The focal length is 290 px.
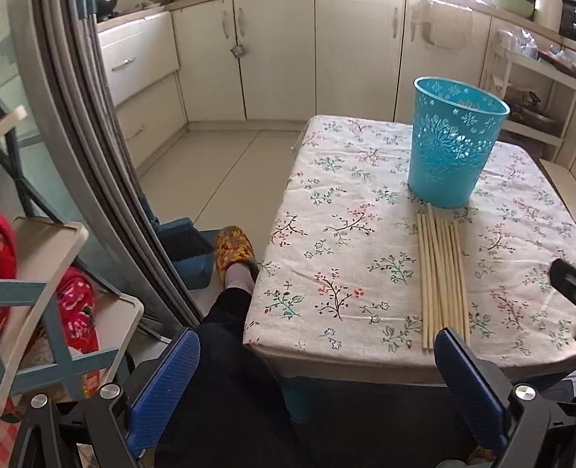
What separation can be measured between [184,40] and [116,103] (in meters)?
0.502

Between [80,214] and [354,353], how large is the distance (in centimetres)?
50.2

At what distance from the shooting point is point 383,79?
1.107 meters

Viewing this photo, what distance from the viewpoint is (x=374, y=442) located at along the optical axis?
1.645 feet

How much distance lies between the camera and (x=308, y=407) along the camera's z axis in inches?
20.18

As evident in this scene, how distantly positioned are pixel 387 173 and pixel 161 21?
1.343 metres

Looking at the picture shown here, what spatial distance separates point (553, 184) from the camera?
26.53 inches

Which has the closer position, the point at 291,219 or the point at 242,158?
the point at 291,219

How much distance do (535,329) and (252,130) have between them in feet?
4.978

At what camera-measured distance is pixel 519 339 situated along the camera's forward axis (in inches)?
8.56

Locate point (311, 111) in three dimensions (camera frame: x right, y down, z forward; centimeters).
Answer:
(10.5, -59.6, 132.8)

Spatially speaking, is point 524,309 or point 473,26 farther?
point 473,26

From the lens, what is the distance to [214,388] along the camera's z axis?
235 millimetres

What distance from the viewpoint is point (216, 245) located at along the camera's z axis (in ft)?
2.610

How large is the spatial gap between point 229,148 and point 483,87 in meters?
1.242

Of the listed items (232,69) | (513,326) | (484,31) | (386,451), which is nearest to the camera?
(513,326)

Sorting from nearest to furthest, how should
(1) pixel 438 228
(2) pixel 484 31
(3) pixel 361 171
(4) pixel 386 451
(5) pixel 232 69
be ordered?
(1) pixel 438 228 < (3) pixel 361 171 < (4) pixel 386 451 < (2) pixel 484 31 < (5) pixel 232 69

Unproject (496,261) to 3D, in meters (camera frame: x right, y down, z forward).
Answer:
(0.260, 0.031, 0.297)

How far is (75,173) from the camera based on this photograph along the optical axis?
32.6 cm

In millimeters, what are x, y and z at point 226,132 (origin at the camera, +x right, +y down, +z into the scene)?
(-346, -566, 1532)

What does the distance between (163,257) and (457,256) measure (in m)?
0.510

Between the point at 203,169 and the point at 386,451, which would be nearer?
the point at 386,451

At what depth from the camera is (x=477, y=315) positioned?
0.250m
